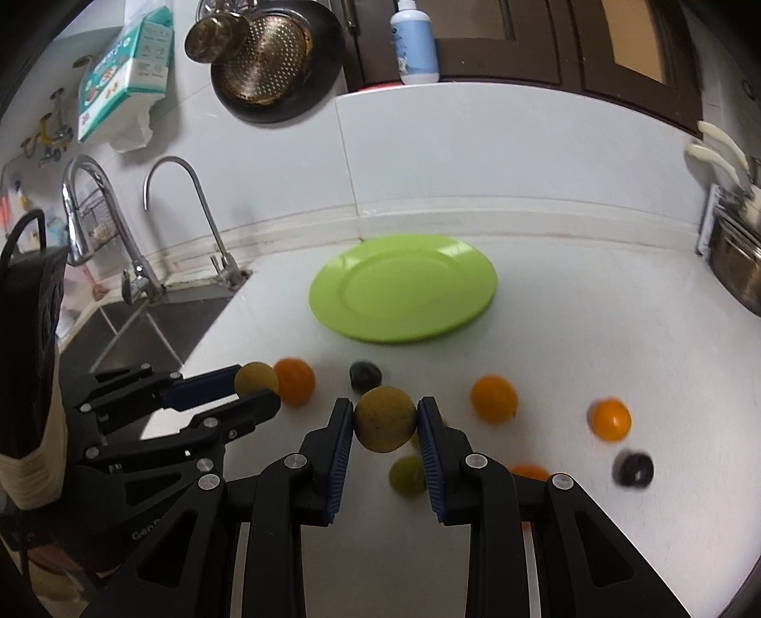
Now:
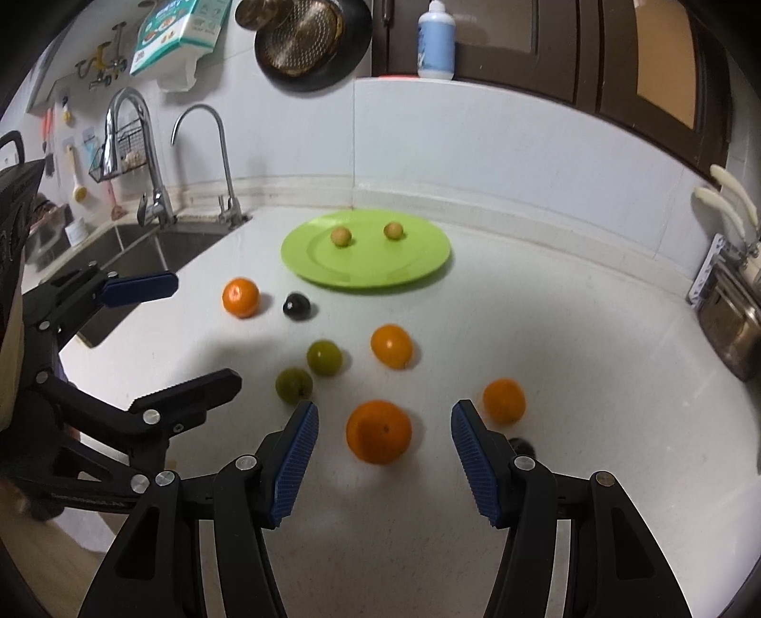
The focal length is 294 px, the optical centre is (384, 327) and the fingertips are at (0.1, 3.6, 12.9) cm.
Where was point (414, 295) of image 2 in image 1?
[479, 329]
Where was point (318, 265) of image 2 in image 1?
[361, 317]
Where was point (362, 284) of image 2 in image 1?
[421, 332]
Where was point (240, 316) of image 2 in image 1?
[298, 404]
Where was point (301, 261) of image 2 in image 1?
[339, 315]
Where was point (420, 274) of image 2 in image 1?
[478, 304]
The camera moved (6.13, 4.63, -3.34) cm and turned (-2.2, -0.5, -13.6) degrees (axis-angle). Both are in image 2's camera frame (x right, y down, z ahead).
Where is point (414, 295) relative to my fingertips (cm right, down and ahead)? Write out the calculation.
In image 1: (479, 329)
Lens distortion: small
Corrected for the turn = (479, 329) rotated by (2.2, 0.5, 13.6) degrees = (480, 340)
Disparity in x = 480 - 414 = 66 px
Pixels from centre = 480 - 384 = 96 px
Depth = (focal length * move right - pixels from centre * move ahead) / disparity = (294 * 6.13 - 96 * (-3.34)) / 66 = (1802.22 - (-320.64)) / 66 = 2122.86 / 66 = 32.2 cm
Right of the camera = (x - centre x) * depth / focal length = (414 - 384) * 32.2 / 294 = 3.3 cm
Down from the camera = (y - centre y) * depth / focal length = (295 - 327) * 32.2 / 294 = -3.5 cm
Offset = (right, down, depth) - fingertips = (3.3, -3.5, 32.2) - (0.1, 3.6, 12.9) = (3.2, -7.1, 19.3) cm
Would the fingertips close on that exact spot? no
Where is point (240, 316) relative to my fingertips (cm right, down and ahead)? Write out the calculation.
In image 1: (298, 404)
Lens distortion: small
Corrected for the turn = (298, 404) rotated by (2.2, 0.5, 13.6) degrees = (287, 370)
Disparity in y = 370 - 316 = 54 px
Pixels from centre = 370 - 327 = 43 px
Depth = (focal length * move down - pixels from centre * move ahead) / disparity = (294 * 4.63 - 43 * (-3.34)) / 54 = (1361.22 - (-143.62)) / 54 = 1504.84 / 54 = 27.9 cm
Right of the camera ≈ -15.0 cm
Down from the camera ≈ -1.1 cm
Offset = (right, down, depth) - fingertips = (-15.0, -1.1, 27.9) - (0.1, 3.6, 12.9) = (-15.1, -4.7, 15.0) cm
Would the fingertips close on that exact spot? no
